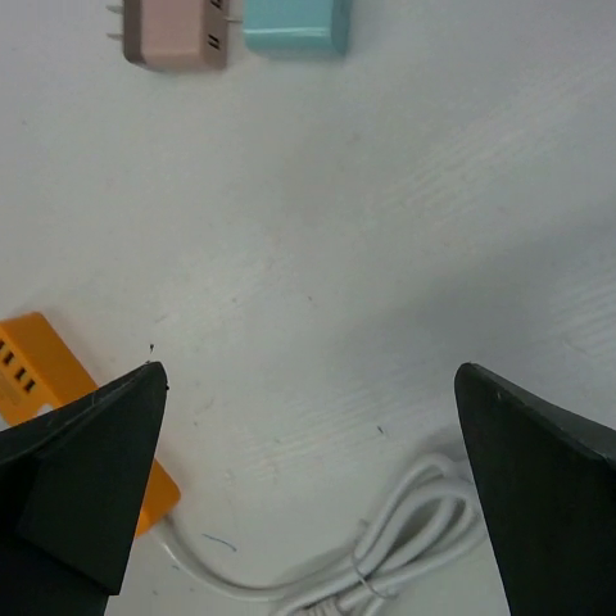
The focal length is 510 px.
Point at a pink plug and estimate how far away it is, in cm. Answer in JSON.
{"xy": [170, 32], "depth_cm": 23.5}
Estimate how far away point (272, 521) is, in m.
0.300
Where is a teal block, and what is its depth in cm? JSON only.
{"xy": [295, 22], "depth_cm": 21.4}
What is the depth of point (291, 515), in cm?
29.4
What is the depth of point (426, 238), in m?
0.238
